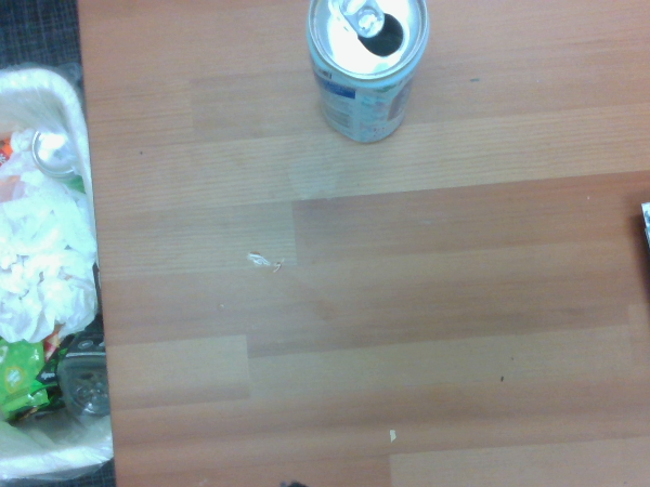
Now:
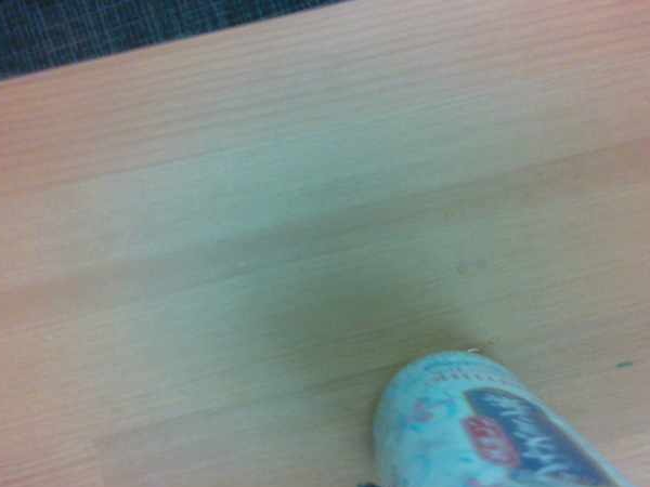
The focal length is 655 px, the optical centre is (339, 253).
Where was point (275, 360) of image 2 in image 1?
[286, 55]
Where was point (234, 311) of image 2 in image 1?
[270, 27]
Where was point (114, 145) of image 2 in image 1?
out of view
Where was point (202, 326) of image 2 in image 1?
[253, 32]
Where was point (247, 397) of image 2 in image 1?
[270, 71]
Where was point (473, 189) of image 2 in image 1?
out of view
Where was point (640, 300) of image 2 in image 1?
[472, 50]
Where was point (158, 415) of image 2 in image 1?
[225, 73]
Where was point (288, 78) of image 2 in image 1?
out of view
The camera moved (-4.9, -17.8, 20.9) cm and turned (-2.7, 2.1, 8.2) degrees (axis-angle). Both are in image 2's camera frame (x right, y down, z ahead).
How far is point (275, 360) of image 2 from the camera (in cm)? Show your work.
Match in image 1: (286, 55)
Lens distortion: small
Without the rotation = (286, 55) rotated by (2.7, -2.1, -8.2) degrees = (230, 32)
Shift in y = 32 - 360 = -328 px
Pixels from centre = 32 - 253 = -221 px
Depth = (focal length * move down - pixels from centre * move ahead) / shift = (655 * (-17.8) - (-221) * 20.9) / (-328) = (-11659 - (-4618.9)) / (-328) = -7040.1 / (-328) = 21.5 cm
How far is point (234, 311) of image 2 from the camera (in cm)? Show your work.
Match in image 1: (270, 27)
Lens distortion: small
Without the rotation = (270, 27) rotated by (2.7, -2.1, -8.2) degrees = (210, 5)
Shift in y = 5 - 311 = -306 px
Pixels from centre = 5 - 253 = -248 px
Depth = (focal length * move down - pixels from centre * move ahead) / shift = (655 * (-17.8) - (-248) * 20.9) / (-306) = (-11659 - (-5183.2)) / (-306) = -6475.8 / (-306) = 21.2 cm
